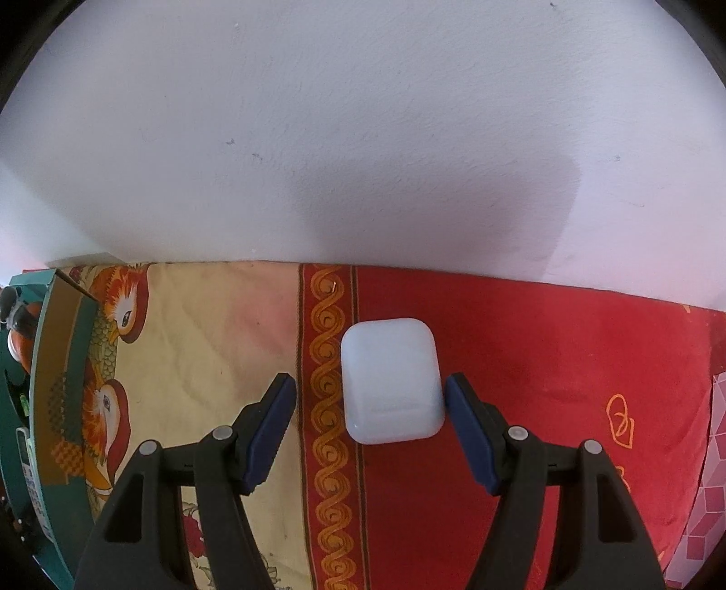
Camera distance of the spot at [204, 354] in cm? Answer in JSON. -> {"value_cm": 13.6}
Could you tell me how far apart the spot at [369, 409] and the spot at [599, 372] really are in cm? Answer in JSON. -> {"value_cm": 15.4}
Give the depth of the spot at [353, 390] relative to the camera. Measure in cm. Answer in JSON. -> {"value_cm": 11.4}
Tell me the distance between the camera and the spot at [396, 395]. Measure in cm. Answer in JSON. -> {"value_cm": 11.3}
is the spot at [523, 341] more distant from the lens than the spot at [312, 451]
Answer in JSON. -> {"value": true}
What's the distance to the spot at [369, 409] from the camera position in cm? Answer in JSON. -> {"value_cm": 11.1}
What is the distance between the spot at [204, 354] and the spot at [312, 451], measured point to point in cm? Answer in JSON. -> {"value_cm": 8.0}
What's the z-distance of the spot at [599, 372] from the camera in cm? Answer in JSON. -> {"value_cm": 13.2}
